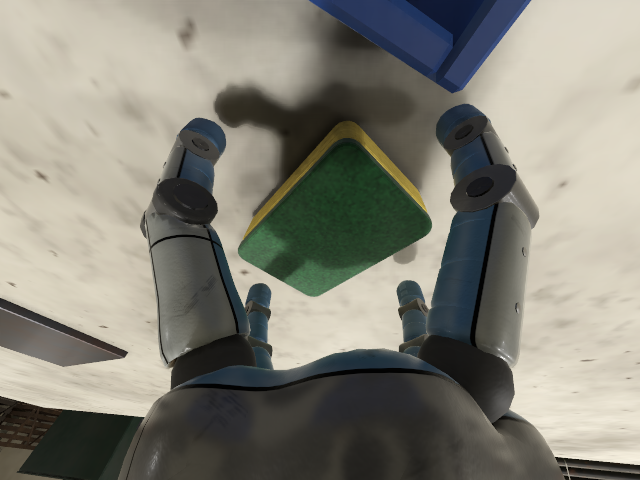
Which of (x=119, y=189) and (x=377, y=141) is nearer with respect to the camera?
(x=377, y=141)

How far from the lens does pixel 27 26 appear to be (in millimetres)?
97

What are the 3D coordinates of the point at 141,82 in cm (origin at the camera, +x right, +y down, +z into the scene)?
(-8.4, -7.4, 10.7)

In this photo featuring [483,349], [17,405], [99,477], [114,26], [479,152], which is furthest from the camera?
[17,405]

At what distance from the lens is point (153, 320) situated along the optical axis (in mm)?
285

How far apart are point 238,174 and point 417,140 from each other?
0.100 meters

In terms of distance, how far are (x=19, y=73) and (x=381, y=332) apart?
0.316 m

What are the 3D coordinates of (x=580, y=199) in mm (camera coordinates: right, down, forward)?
(146, -23, 128)

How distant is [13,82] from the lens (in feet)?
0.368

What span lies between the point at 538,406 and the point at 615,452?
51.0 cm

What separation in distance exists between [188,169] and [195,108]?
0.068 metres

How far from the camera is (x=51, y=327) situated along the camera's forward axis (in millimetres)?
308

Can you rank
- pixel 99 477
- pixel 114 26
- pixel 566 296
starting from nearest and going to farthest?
1. pixel 114 26
2. pixel 566 296
3. pixel 99 477

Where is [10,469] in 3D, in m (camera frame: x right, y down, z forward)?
(-9.288, 6.887, 6.860)

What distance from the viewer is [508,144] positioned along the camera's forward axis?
112mm

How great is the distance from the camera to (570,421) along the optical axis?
1.408 ft

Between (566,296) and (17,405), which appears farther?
(17,405)

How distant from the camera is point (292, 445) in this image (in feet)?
0.088

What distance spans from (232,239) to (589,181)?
0.218m

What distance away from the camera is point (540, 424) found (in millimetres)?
462

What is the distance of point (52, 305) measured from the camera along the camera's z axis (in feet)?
0.922

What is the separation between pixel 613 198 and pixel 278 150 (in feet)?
0.610

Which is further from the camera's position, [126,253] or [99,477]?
[99,477]
